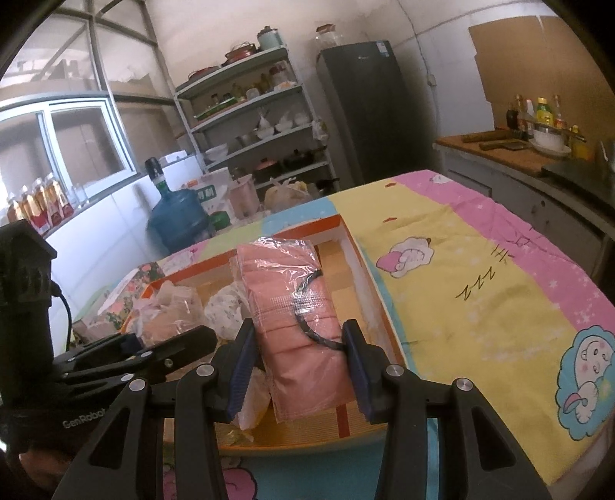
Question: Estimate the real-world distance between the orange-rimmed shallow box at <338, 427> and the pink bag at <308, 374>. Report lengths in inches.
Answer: 2.1 in

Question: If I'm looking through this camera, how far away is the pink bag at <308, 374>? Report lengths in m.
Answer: 0.095 m

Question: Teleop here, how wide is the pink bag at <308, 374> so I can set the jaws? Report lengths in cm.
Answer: 3.8 cm

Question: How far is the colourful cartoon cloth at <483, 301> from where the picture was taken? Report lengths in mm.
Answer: 139 mm

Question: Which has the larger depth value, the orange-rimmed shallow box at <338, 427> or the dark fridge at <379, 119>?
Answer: The dark fridge

